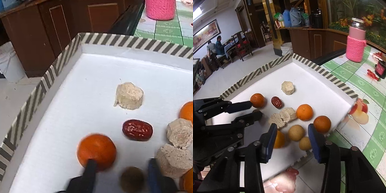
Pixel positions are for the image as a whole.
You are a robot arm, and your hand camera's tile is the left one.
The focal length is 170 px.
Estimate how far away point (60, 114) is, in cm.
18.0
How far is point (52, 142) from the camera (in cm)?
15.9
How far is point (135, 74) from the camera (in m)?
0.220
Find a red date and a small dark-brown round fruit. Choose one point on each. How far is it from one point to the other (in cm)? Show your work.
Red date: pixel (137, 130), depth ≈ 15.4 cm
Small dark-brown round fruit: pixel (132, 179), depth ≈ 14.0 cm
Gap across the image ≈ 4.2 cm
Depth gap = 15.4 - 14.0 = 1.4 cm
Straight-line distance = √(gap across the image² + depth gap²) = √(4.2² + 1.4²) = 4.4 cm
